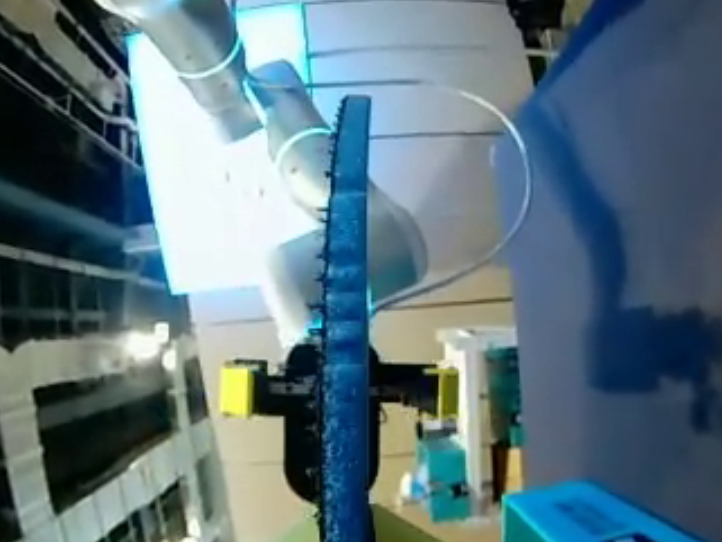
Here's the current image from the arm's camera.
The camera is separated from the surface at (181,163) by 1.6 m.
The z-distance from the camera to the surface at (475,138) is 2.2 m.
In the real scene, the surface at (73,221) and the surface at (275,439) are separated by 3.9 m, point to point.
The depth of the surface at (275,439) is 2.3 m.
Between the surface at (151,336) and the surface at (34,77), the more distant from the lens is the surface at (151,336).
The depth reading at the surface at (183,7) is 0.4 m.
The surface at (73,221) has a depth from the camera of 4.6 m.
